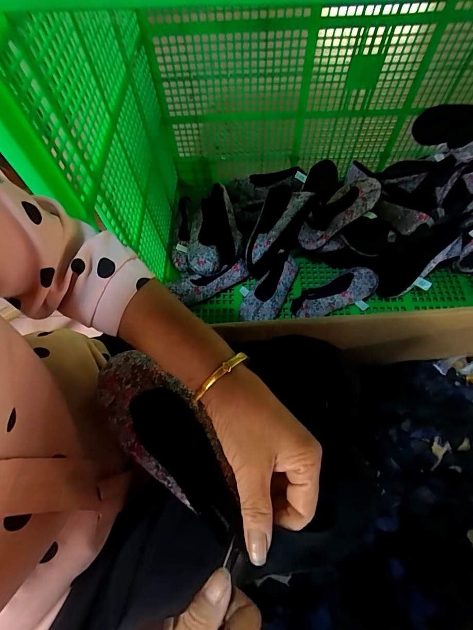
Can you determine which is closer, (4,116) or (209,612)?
(209,612)

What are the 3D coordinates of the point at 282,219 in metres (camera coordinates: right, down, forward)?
(0.113, -0.236, 0.768)

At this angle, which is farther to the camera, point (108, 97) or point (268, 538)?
point (108, 97)

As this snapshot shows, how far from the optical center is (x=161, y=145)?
771 millimetres

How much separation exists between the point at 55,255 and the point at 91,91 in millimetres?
353

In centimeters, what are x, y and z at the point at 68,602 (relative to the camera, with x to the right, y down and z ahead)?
(-15.3, 26.3, 28.6)

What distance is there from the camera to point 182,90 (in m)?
0.747

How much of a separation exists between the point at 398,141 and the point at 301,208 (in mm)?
375

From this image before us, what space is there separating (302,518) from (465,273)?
2.834 feet

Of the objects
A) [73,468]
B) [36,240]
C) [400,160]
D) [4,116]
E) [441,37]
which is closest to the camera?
[36,240]

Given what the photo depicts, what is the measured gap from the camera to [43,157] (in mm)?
340

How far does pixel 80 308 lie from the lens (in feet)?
0.888

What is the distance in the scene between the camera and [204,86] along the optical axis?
0.741 m

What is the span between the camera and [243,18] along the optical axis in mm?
631

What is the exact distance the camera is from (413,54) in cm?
68.9

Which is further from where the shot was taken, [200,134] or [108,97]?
[200,134]

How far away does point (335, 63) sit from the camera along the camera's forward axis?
693 millimetres

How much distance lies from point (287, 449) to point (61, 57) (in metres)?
0.508

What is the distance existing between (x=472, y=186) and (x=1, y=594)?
3.495 ft

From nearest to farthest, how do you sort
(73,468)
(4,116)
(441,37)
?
1. (73,468)
2. (4,116)
3. (441,37)

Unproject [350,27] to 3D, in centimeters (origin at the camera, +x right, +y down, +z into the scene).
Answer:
(23.4, -59.2, 64.3)

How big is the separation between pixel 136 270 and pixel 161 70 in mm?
682

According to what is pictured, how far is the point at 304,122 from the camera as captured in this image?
2.632 ft
